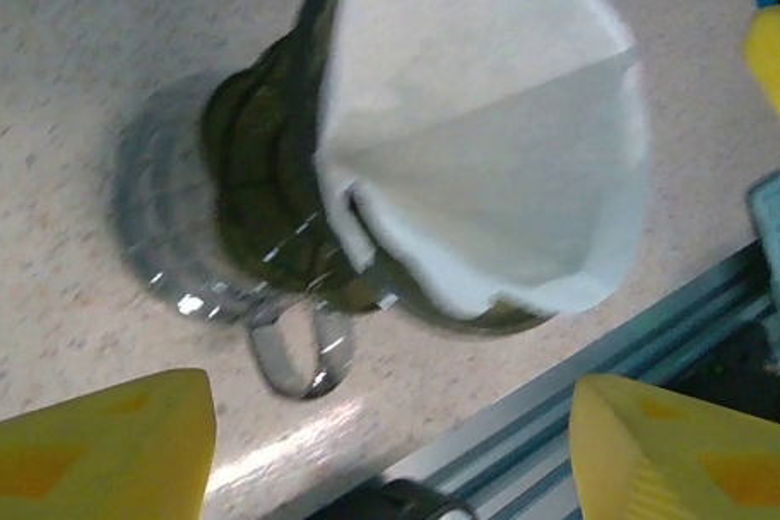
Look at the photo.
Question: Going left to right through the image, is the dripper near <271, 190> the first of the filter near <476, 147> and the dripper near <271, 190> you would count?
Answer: yes

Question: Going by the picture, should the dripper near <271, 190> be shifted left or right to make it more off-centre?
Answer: left

